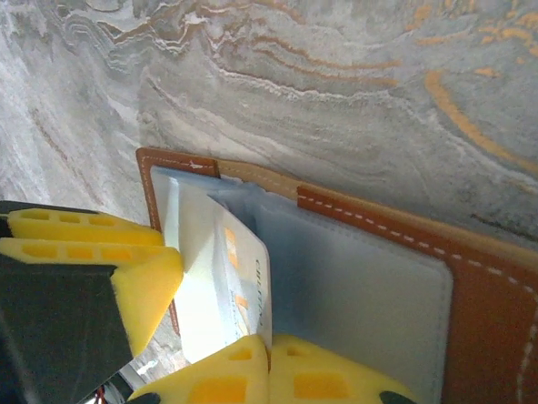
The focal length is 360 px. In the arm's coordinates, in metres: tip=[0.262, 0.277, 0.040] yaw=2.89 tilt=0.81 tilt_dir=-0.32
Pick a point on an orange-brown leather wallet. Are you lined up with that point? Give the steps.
Orange-brown leather wallet: at (502, 329)
Spot straight below the gripper: (313, 321)
Offset right in the picture ≈ 0.045 m
Offset up in the picture ≈ 0.022 m, after correcting for the viewing angle (in raw pixels, the point is below the landing spot)
Picture right, in the arm's axes = (cos(yaw), sin(yaw)) = (cos(2.89), sin(2.89)) = (-0.969, 0.249)
Picture up, in the arm's axes = (-sin(yaw), cos(yaw)) = (-0.249, -0.969)
Move = offset right * picture right + offset up * picture up = 0.045 * (-0.969, 0.249) + 0.022 * (-0.249, -0.969) = (-0.049, -0.010) m
New position = tip + move = (0.262, 0.277) + (-0.049, -0.010) = (0.213, 0.267) m
Distance to move = sqrt((-0.049)^2 + (-0.010)^2) = 0.050 m
Lined up (within 0.02 m)? 0.050 >= 0.02, so no
